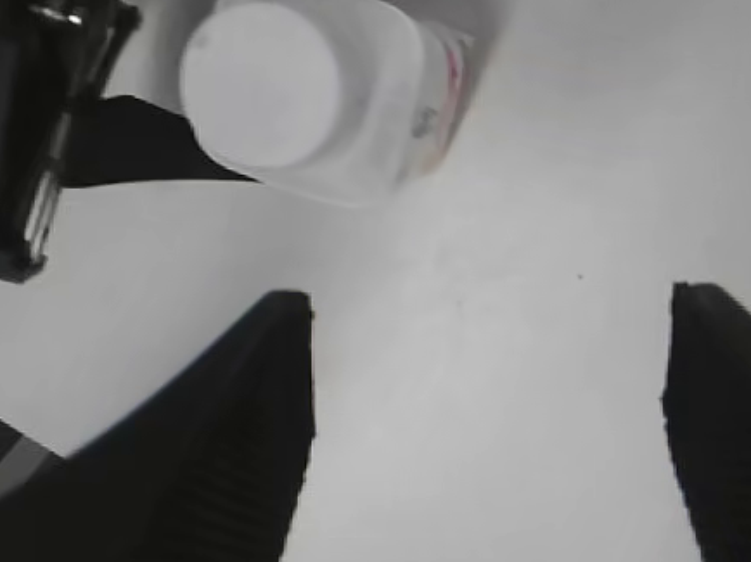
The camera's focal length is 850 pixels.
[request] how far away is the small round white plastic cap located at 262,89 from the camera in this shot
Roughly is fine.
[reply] 0.19 meters.
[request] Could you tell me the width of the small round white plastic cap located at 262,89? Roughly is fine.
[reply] 0.04 meters.
